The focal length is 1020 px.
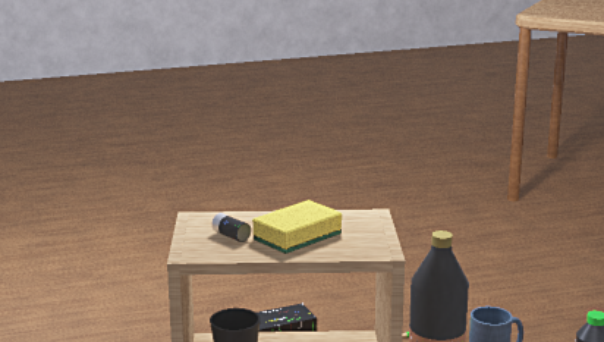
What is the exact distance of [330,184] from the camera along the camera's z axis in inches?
105.68

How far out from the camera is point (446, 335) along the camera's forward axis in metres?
1.56

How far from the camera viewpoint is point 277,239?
4.203 feet

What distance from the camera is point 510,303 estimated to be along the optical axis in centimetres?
202.5

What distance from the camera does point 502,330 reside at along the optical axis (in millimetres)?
1701

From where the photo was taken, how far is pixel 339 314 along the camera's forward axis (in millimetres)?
1976

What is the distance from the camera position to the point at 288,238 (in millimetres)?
1272

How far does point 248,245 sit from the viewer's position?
1.30m

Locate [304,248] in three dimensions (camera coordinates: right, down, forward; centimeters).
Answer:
(0.3, 9.9, 129.3)

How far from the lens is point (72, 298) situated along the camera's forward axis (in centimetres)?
204.2

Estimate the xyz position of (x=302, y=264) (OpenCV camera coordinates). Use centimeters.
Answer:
(0.1, 11.6, 125.5)
